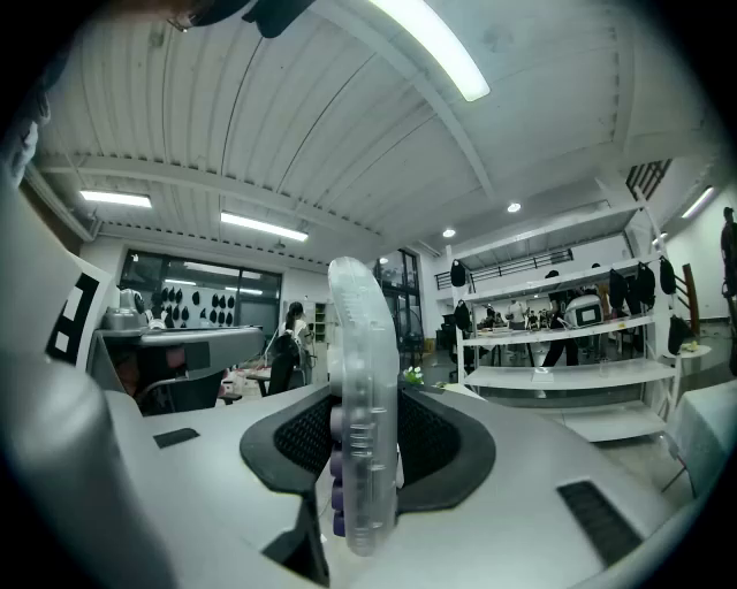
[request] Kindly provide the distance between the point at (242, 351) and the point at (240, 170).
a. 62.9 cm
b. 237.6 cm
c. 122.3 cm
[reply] b. 237.6 cm
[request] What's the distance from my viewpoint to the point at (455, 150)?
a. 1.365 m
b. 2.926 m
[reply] a. 1.365 m
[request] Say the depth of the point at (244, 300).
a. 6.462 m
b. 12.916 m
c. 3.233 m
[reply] c. 3.233 m
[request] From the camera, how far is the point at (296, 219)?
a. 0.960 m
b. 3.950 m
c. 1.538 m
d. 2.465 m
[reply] d. 2.465 m
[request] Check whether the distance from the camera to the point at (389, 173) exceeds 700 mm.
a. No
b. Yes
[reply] b. Yes
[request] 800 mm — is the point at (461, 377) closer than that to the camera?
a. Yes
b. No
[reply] b. No
